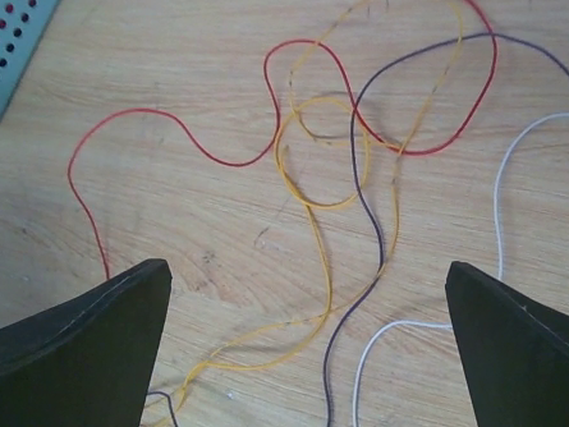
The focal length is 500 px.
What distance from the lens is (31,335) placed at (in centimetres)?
9.0

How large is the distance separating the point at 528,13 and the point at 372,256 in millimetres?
171

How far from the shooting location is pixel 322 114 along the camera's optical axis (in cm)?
33.4

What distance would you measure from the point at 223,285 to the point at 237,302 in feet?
0.05

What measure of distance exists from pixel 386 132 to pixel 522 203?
9.2cm

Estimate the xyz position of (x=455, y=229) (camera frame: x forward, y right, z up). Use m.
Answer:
(0.282, 0.098, -0.009)

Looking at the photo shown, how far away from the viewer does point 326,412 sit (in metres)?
0.30

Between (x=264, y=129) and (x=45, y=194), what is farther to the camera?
(x=45, y=194)

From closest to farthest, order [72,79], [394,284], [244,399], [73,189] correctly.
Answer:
[394,284] → [244,399] → [73,189] → [72,79]

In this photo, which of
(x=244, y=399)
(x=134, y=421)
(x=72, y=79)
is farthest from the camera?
(x=72, y=79)

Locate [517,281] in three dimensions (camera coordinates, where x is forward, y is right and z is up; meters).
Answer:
(0.262, 0.126, -0.037)

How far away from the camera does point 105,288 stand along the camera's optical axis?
0.12 m

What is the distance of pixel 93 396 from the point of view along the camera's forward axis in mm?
102

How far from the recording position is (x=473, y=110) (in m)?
0.27

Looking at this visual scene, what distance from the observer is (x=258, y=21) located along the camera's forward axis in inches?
14.64

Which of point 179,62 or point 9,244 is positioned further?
point 9,244

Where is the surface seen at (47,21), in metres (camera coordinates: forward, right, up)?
(0.475, -0.217, 0.177)

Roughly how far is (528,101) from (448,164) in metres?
0.06

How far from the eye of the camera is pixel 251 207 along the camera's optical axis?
34.5cm

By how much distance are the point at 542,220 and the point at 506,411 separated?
0.615 ft

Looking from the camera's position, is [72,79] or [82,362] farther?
[72,79]

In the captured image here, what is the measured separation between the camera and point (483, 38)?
0.29m

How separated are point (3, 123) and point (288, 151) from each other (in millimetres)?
300
